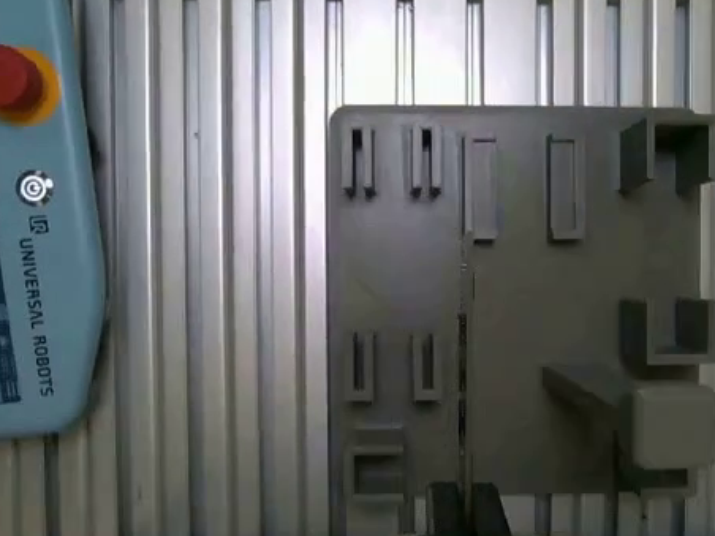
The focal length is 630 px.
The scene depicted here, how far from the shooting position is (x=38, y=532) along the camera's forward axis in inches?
13.92

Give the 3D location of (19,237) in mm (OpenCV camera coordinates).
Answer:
(-166, -14, 324)

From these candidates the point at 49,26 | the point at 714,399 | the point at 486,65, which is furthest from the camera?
the point at 486,65

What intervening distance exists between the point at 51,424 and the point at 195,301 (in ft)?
0.312

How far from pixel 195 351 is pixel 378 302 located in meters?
0.107

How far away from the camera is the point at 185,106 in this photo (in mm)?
366

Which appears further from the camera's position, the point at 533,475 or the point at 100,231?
the point at 100,231

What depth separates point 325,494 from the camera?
1.140 ft

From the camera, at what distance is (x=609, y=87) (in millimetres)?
351

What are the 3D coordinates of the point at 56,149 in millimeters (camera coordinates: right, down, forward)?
(-147, -58, 324)

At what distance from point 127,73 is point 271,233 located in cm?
11.9

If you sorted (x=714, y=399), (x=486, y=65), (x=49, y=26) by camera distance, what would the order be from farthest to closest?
(x=486, y=65), (x=49, y=26), (x=714, y=399)

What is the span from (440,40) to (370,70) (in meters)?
0.043

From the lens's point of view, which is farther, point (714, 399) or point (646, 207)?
point (646, 207)

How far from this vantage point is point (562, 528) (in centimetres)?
34.1

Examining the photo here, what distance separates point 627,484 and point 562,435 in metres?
0.048

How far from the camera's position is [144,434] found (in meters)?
0.354

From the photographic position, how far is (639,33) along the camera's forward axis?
35.0cm

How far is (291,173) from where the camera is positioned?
1.173 ft

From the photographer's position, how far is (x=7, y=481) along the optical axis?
0.356 m

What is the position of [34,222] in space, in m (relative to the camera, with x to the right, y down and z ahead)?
(-0.159, -0.022, 0.324)

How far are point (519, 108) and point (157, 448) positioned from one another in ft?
0.910

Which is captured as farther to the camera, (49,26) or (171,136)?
(171,136)
